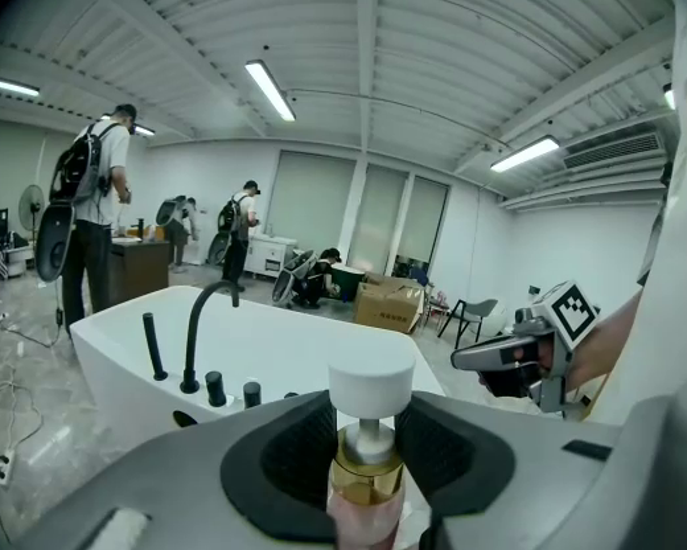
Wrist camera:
How much distance separates the camera from point [428, 218]? No need to be exact.
roughly 3.7 m
What's the depth to point [490, 398]? No need to be exact.
roughly 1.4 m
Checking: how far is point [357, 280] from my camera right now? No need to be exact.
roughly 3.3 m
quick check: point [489, 348] or point [402, 233] closer to cam?
point [489, 348]
Tell me the distance from the camera to point [255, 269]. No need to be exact.
roughly 3.5 m
How much is the distance from point [402, 233] to point [490, 398]? No need to be exact.
roughly 3.1 m
what's the real distance point [428, 218] to point [255, 269]
No need to be exact.
roughly 3.4 m
